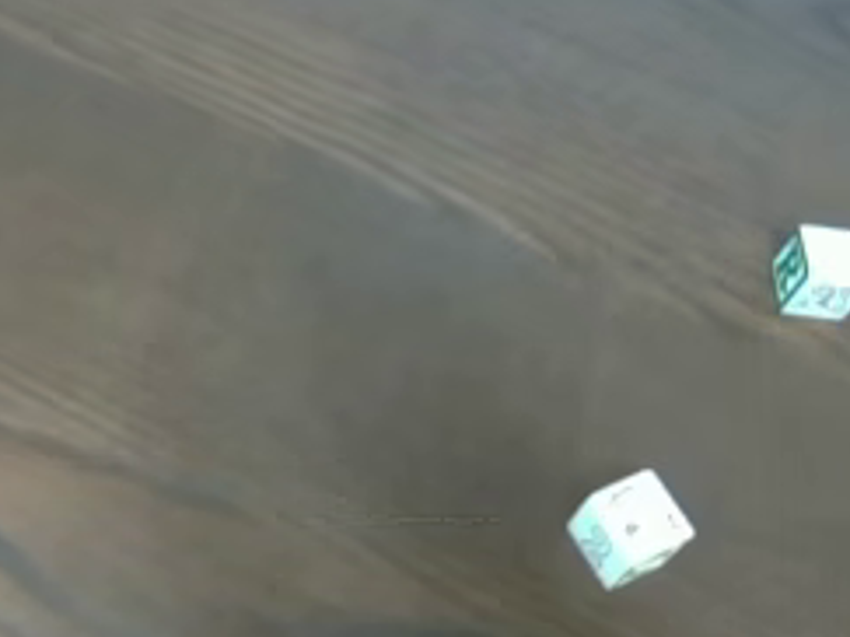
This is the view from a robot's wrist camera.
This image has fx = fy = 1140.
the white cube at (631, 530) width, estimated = 4 cm
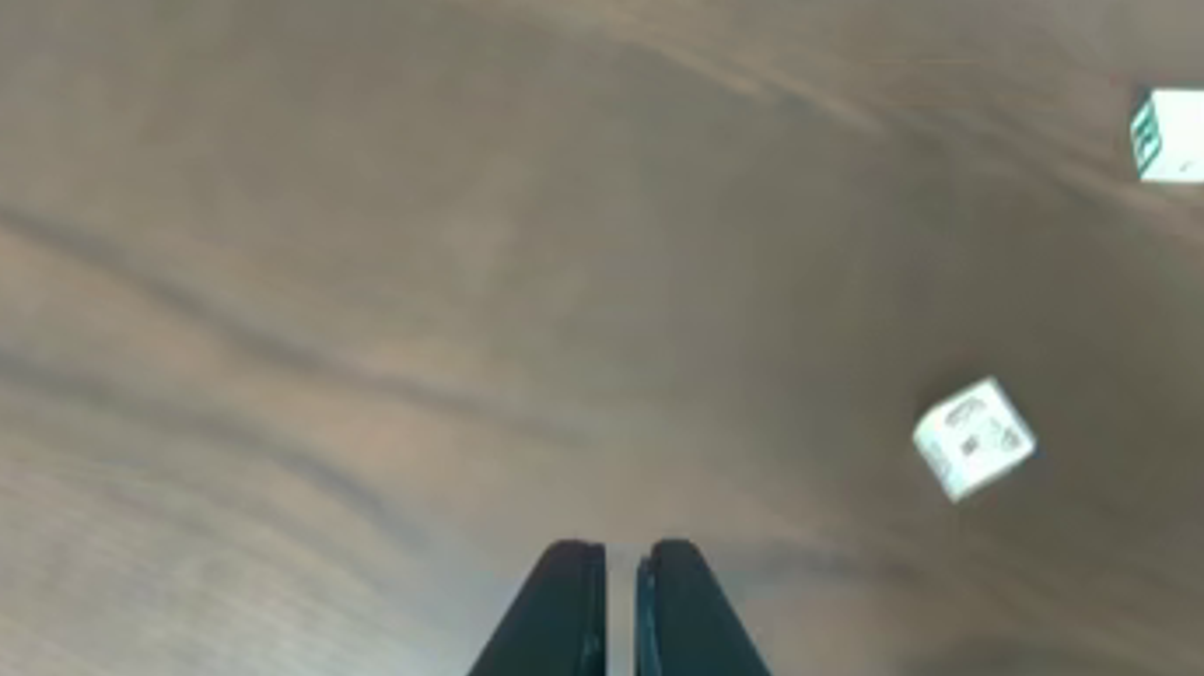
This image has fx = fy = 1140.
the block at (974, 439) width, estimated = 4 cm
